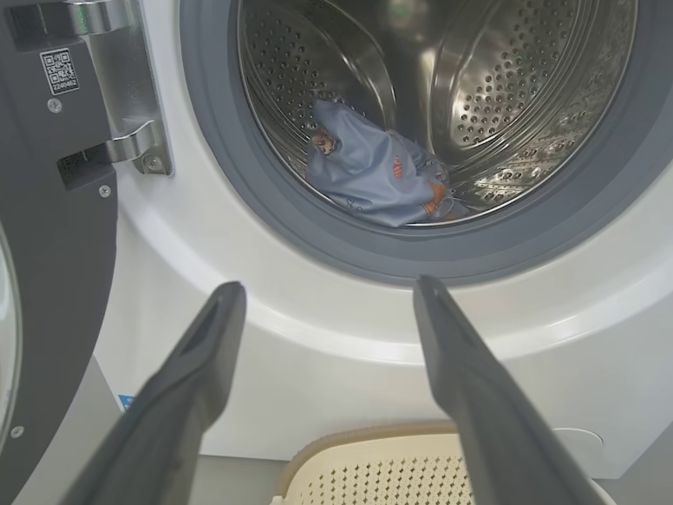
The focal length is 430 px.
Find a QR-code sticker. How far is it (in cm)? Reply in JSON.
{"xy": [59, 72], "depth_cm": 19.8}
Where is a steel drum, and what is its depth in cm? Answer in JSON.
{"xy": [524, 59], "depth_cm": 53.5}
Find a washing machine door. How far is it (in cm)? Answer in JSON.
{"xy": [46, 276], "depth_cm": 22.0}
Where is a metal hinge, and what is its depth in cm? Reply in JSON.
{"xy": [121, 59], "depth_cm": 24.1}
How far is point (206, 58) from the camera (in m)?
0.246
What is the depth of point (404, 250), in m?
0.347
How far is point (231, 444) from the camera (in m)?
0.462
